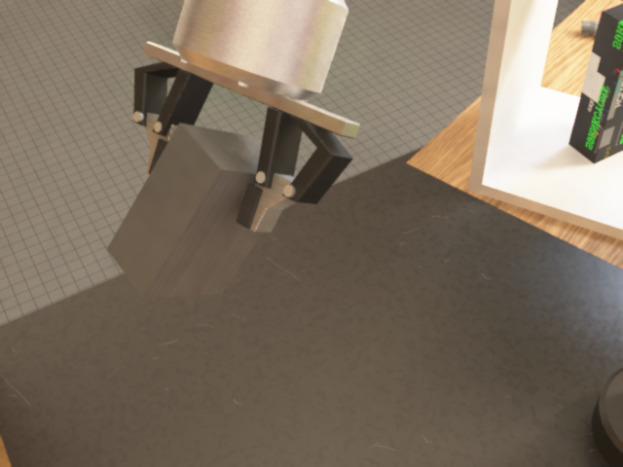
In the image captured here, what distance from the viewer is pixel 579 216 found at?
2.602ft

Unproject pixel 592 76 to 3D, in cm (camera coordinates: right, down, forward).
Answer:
(27.6, -15.5, 79.4)

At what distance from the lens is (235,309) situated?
2.442 ft

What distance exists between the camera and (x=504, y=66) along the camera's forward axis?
738 millimetres

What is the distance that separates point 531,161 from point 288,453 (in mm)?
412

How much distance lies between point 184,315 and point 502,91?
366 millimetres

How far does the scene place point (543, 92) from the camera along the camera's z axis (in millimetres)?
930

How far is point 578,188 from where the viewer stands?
0.82 metres

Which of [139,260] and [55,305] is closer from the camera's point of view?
[139,260]

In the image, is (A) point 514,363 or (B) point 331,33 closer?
(B) point 331,33

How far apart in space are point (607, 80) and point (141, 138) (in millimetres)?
1429

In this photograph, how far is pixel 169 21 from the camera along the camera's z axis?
7.835 ft

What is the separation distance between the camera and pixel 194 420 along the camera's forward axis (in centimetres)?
66.5

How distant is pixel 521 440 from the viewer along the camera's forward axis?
0.64 m

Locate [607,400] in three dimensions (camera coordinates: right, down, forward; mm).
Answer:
(229, 129, 624)

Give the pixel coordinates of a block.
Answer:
[190, 215]

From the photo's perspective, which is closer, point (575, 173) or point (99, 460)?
point (99, 460)

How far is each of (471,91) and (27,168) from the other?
3.714 ft
